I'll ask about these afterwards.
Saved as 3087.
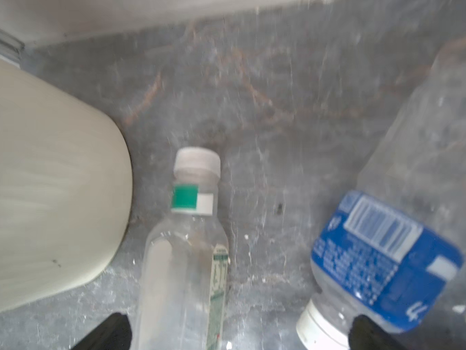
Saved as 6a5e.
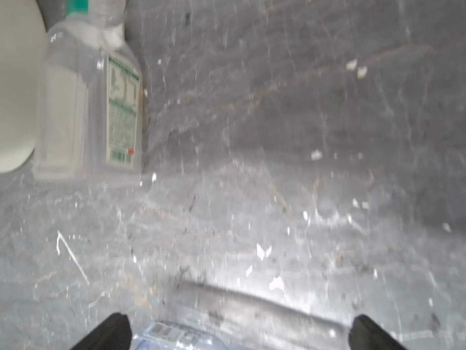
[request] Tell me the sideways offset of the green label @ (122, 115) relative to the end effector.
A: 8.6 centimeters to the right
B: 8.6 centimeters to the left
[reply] B
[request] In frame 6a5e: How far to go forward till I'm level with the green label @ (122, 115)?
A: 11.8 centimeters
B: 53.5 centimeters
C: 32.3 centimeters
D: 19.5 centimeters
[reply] A
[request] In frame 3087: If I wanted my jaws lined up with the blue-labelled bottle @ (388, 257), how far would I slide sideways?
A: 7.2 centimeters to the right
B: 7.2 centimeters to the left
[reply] A
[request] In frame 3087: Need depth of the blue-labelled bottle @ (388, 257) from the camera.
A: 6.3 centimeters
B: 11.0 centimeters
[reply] B
